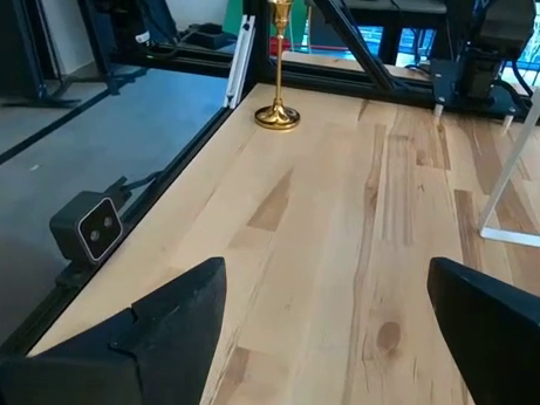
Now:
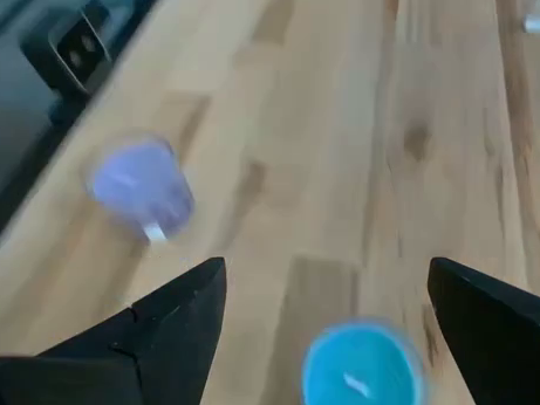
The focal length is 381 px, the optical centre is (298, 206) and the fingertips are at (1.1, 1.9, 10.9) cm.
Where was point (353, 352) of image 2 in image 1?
out of view
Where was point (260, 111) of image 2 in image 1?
[250, 296]
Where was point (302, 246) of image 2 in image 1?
out of view
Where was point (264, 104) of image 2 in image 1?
[254, 289]
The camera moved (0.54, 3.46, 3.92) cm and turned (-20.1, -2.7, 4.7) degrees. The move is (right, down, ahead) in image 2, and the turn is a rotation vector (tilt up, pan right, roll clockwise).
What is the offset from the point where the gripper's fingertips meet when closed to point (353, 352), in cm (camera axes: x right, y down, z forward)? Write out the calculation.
In image 1: out of view, so can't triangulate
Depth ≈ 16.1 cm
Right of the camera = (x − centre x) × depth / focal length = (353 − 298) × 16.1 / 381 = 2.3 cm
Down from the camera = (y − centre y) × depth / focal length = (352 − 206) × 16.1 / 381 = 6.2 cm
Offset = (right, down, depth) − fingertips = (2.3, 6.2, 16.1) − (1.1, 1.9, 10.9) = (1.2, 4.3, 5.2) cm
Between the fingers? no
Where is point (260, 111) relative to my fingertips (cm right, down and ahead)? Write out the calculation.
In image 1: (250, 296)
Lens distortion: small
Without the rotation = (250, 296) rotated by (20.1, 2.7, -4.7) degrees = (271, 163)
Shift in y = 163 − 111 = 52 px
Pixels from centre = 163 − 206 = -43 px
Depth = (focal length × move down − pixels from centre × move ahead) / shift = (381 × 3.46 − (-43) × 3.92) / 52 = (1318.26 − (-168.56)) / 52 = 1486.82 / 52 = 28.6 cm
Right of the camera = (x − centre x) × depth / focal length = (260 − 298) × 28.6 / 381 = -2.9 cm
Down from the camera = (y − centre y) × depth / focal length = (111 − 206) × 28.6 / 381 = -7.1 cm
Offset = (right, down, depth) − fingertips = (-2.9, -7.1, 28.6) − (1.1, 1.9, 10.9) = (-4.0, -9.0, 17.7) cm
Between the fingers? no
